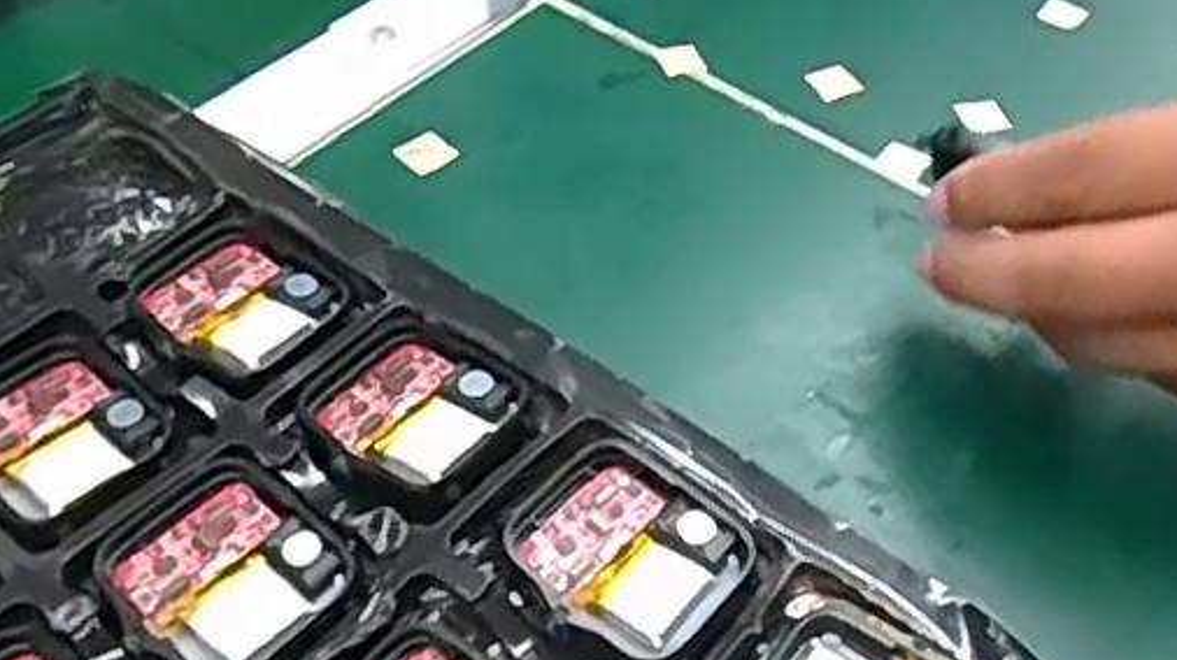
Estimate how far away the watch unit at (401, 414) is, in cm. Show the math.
Endpoints: (369, 467), (479, 363)
Actual size ≈ 3.3 cm
Size in pixels = √((479 − 369)² + (467 − 363)²) = 151 px
Focal length ≈ 1330 px
Depth = focal length × actual size / size in pixels = 1330 × 3.3 / 151 = 29.1 cm
